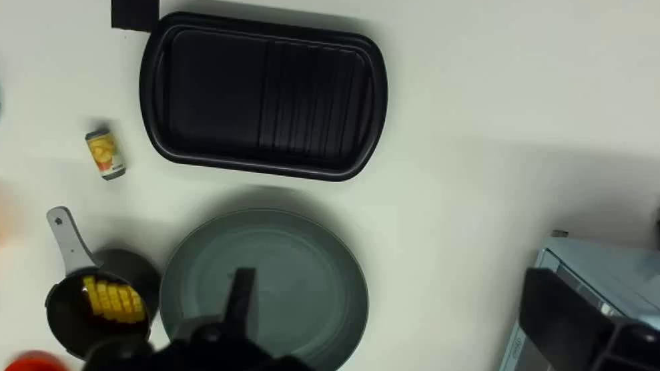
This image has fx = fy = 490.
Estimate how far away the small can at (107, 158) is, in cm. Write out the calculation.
Real size ~ 5.4 cm
Edges: (95, 130), (116, 177)
Apparent size = sqrt((116 - 95)**2 + (177 - 130)**2) = 51 px
Depth = focal length * real size / apparent size = 490 * 5.4 / 51 = 51.9 cm
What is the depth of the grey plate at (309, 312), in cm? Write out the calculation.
Real size ~ 23.7 cm
Edges: (170, 260), (368, 307)
Apparent size = sqrt((368 - 170)**2 + (307 - 260)**2) = 204 px
Depth = focal length * real size / apparent size = 490 * 23.7 / 204 = 56.9 cm
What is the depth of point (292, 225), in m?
0.57
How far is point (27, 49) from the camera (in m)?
0.52
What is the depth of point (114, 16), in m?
0.51
